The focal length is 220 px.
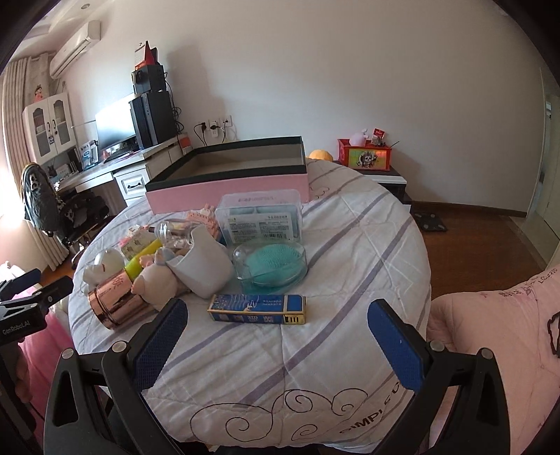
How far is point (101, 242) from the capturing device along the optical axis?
29.4 centimetres

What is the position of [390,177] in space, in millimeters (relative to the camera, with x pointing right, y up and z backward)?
(697, 382, -1150)

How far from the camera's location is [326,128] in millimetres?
1312

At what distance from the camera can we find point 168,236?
8.39 inches

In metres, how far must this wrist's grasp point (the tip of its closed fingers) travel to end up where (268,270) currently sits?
0.058

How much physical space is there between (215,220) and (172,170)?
252mm

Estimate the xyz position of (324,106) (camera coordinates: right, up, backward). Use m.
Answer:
(0.321, 0.890, -1.216)

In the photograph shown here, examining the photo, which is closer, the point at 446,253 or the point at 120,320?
the point at 120,320

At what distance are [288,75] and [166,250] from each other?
4.694 feet

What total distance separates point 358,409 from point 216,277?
156 millimetres

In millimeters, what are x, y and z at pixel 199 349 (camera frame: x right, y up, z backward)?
(-60, -86, -148)

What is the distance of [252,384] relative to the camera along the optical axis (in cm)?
12.3

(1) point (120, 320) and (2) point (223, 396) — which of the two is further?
(1) point (120, 320)

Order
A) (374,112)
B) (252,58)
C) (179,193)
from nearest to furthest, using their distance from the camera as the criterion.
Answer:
(179,193)
(252,58)
(374,112)

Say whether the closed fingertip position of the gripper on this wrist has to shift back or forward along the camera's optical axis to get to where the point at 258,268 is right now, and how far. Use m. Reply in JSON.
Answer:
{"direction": "forward", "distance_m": 0.058}

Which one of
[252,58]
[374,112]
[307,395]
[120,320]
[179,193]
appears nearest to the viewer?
[307,395]

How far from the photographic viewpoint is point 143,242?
0.740 ft

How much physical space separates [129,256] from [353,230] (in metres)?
0.276

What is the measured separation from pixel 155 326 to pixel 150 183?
323 millimetres

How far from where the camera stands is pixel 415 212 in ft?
4.897

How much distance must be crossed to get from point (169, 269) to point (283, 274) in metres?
0.105

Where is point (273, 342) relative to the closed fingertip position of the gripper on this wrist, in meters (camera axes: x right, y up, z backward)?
(-0.003, -0.041, -0.021)

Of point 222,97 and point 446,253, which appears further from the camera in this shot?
point 222,97

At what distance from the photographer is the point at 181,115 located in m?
1.304

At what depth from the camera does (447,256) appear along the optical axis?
3.588 ft

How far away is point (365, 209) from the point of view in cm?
28.3

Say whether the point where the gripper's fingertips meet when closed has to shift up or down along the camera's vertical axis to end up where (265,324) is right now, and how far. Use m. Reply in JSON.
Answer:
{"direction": "down", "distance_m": 0.032}
